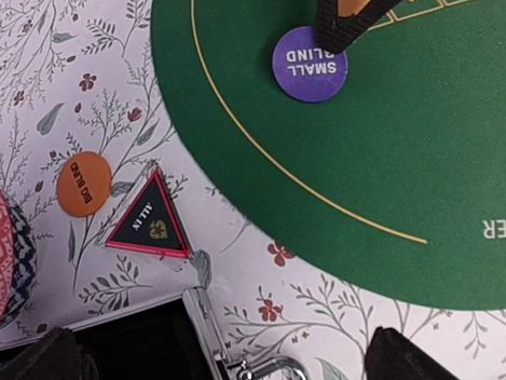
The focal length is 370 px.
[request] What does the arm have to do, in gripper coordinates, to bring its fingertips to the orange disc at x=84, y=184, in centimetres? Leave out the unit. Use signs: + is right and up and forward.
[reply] -9.9, -3.3, +15.9
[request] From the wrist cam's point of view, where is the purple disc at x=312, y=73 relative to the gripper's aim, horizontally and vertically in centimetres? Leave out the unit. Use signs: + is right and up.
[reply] +5.4, +4.5
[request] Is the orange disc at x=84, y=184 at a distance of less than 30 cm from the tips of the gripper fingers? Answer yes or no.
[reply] yes
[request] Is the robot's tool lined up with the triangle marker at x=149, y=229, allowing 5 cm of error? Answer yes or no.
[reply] no
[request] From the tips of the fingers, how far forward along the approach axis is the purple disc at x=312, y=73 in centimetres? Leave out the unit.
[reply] 15.5
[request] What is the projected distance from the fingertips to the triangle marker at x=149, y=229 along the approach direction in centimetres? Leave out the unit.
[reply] 12.5
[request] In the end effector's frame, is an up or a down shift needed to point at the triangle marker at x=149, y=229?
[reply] down
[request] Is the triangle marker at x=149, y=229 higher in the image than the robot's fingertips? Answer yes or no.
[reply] yes
